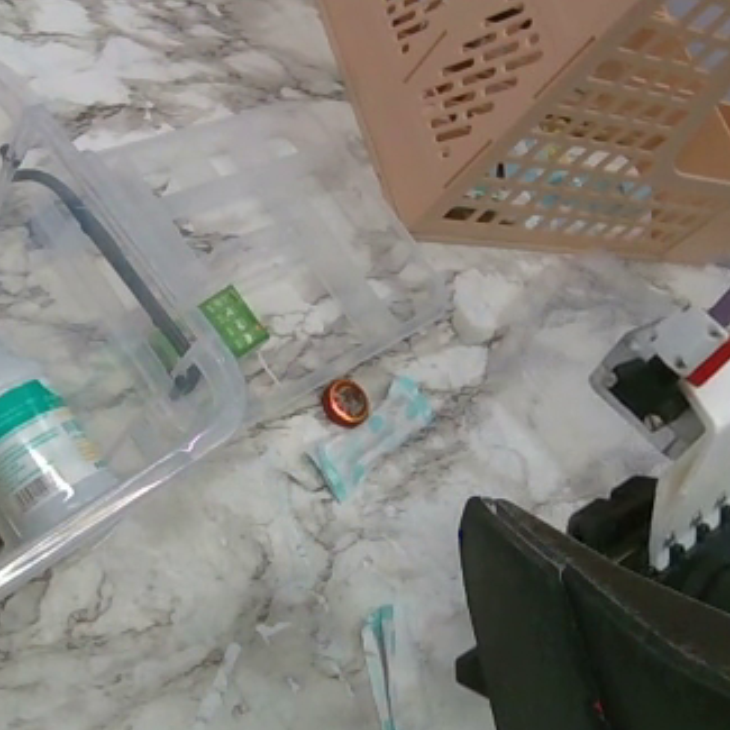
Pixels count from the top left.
If a vertical line swept across the image from right to left, which would it hit last: the small round disc at pixel 349,400 or the green label at pixel 19,423?

The green label

From the camera's perspective, should a hand pushing the green label at pixel 19,423 sideways away from the gripper start on its right or left side?

Right

From the camera's view, which way should the gripper move to reach the small round disc at pixel 349,400: right or left?

Right

